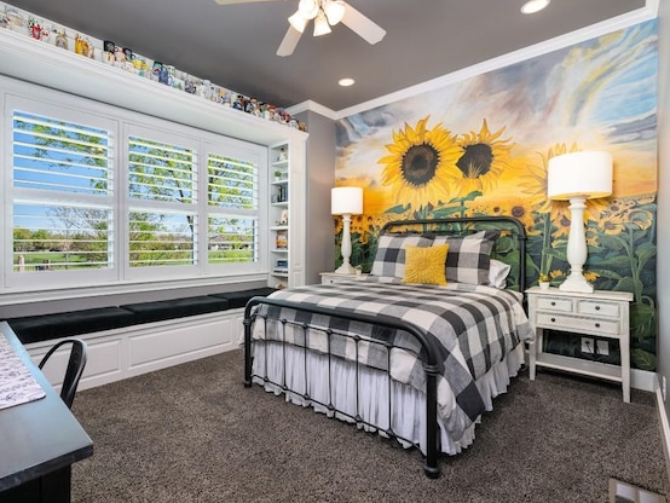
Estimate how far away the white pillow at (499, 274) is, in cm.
308.4
